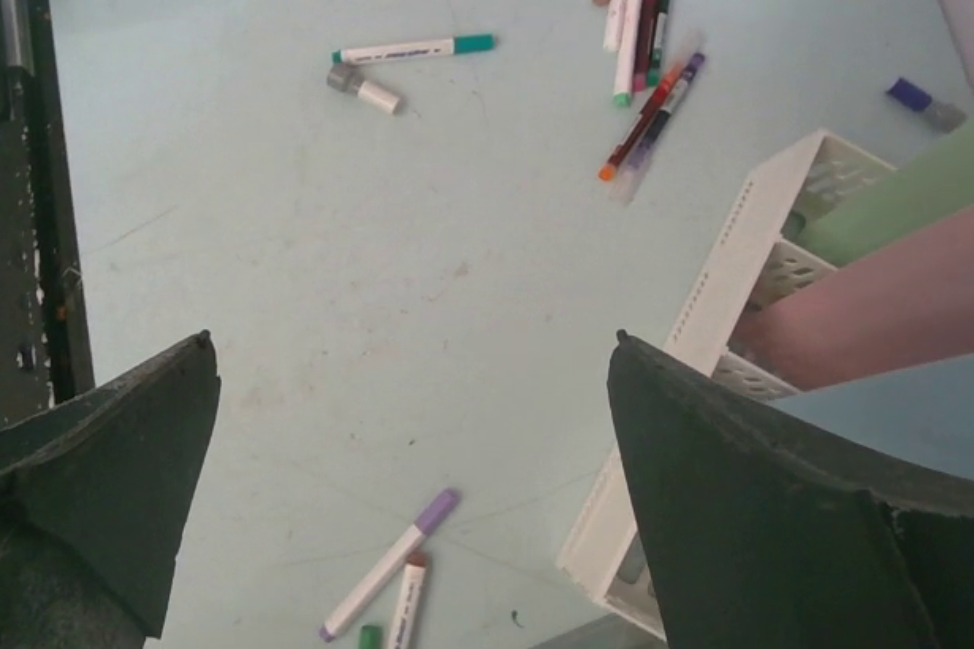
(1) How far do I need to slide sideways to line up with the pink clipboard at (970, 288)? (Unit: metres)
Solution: right 0.280
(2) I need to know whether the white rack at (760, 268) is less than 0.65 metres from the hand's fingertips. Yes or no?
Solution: Yes.
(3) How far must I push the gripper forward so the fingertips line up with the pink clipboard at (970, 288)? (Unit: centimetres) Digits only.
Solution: 12.5
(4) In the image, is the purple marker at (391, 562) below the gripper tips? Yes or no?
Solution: Yes.
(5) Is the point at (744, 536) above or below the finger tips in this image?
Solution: Below.
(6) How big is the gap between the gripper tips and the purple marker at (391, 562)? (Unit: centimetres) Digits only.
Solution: 34.9
